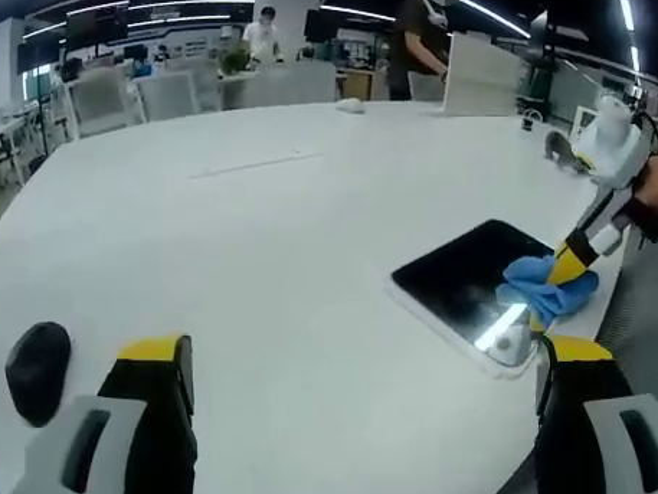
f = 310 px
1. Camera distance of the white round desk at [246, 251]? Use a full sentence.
The camera sees the white round desk at [246, 251] at a depth of 38.4 centimeters.
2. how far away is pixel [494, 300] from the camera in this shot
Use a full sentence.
The camera sees pixel [494, 300] at a depth of 30.0 centimeters.
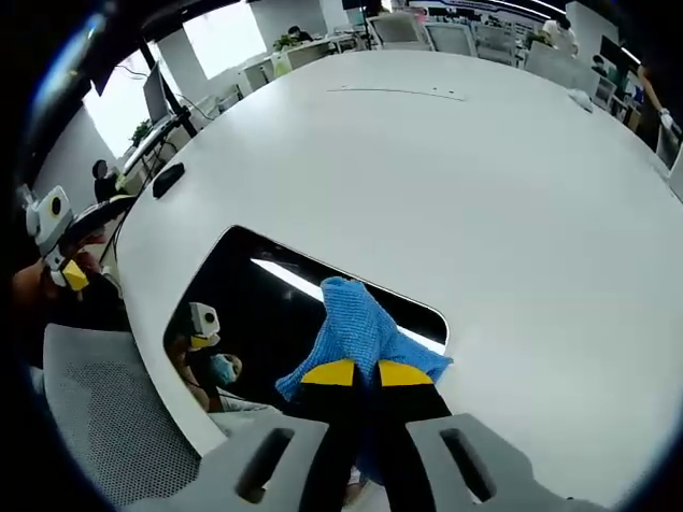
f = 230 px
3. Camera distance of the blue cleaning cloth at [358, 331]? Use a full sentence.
The camera sees the blue cleaning cloth at [358, 331] at a depth of 10.4 centimeters.
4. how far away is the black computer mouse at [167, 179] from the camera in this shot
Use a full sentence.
The camera sees the black computer mouse at [167, 179] at a depth of 37.5 centimeters.
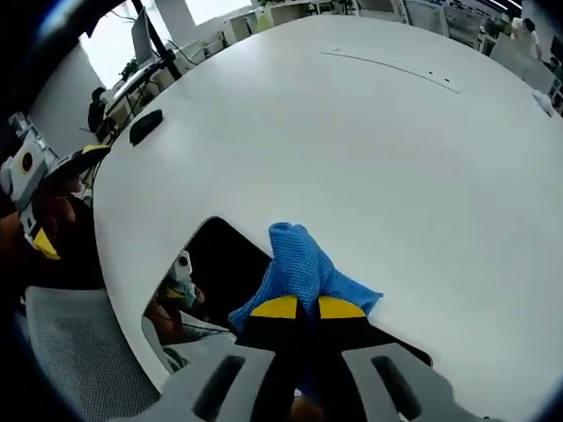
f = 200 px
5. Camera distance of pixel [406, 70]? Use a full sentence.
The camera sees pixel [406, 70] at a depth of 22.9 centimeters.
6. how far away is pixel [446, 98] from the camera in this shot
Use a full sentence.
The camera sees pixel [446, 98] at a depth of 18.2 centimeters.
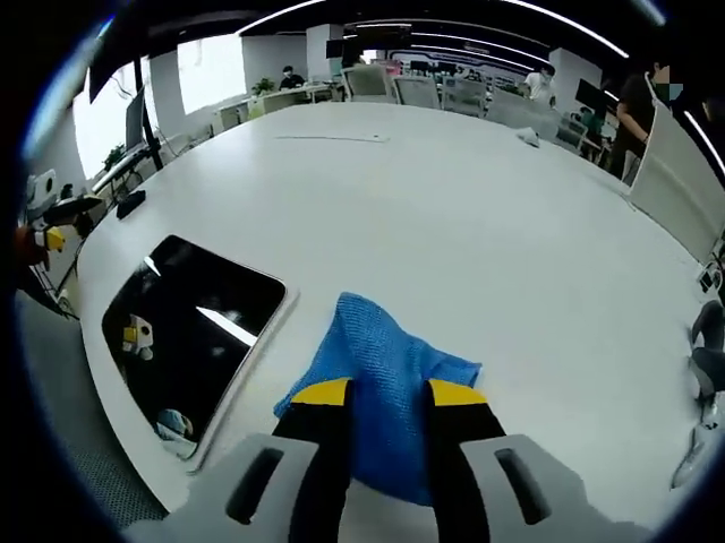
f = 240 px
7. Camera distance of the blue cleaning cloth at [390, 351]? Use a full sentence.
The camera sees the blue cleaning cloth at [390, 351] at a depth of 10.3 centimeters.
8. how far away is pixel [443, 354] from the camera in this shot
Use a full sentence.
The camera sees pixel [443, 354] at a depth of 12.1 centimeters.
